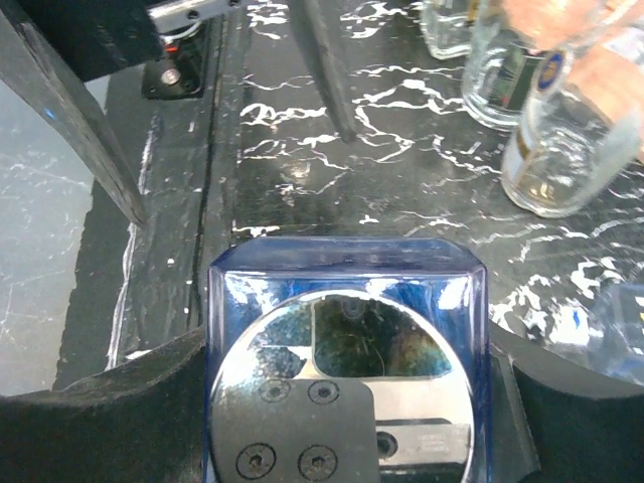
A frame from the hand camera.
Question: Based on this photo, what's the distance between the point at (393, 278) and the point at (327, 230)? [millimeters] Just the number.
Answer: 323

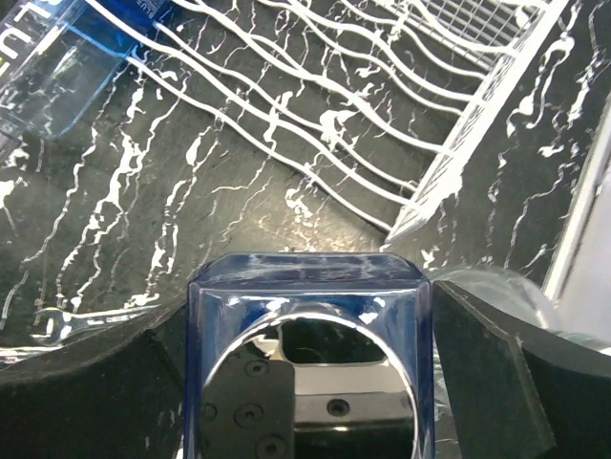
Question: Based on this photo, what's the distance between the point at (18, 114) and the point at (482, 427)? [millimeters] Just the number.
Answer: 370

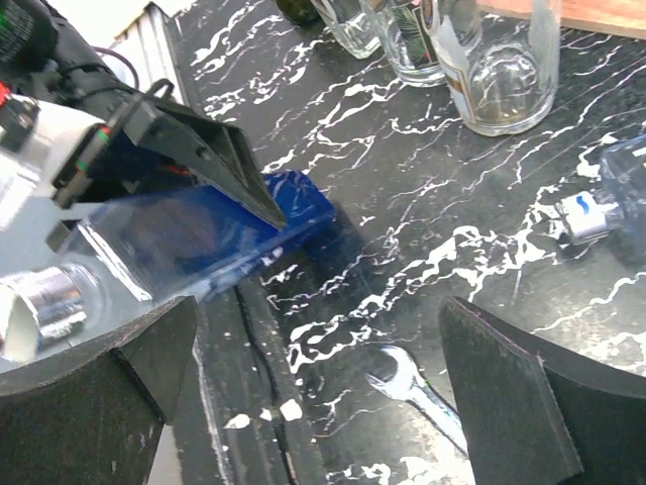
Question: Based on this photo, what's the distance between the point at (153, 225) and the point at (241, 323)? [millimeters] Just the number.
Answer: 274

